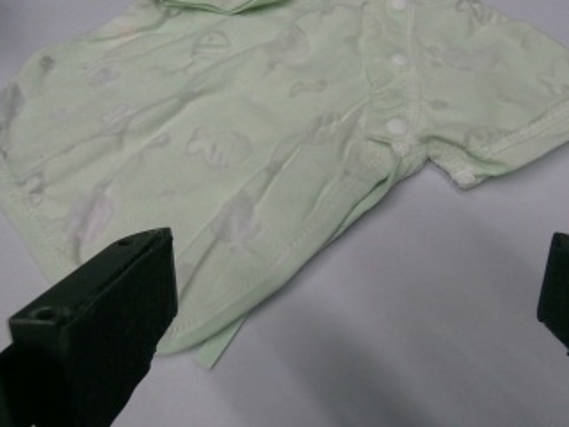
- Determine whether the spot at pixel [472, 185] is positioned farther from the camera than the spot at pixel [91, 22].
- no
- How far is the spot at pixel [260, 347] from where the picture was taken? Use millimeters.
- about 137 mm
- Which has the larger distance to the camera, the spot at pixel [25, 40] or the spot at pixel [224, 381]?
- the spot at pixel [25, 40]
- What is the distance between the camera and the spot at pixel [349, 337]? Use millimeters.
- about 133 mm
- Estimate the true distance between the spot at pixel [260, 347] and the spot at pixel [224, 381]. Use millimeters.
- about 16 mm
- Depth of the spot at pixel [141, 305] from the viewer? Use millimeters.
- about 78 mm
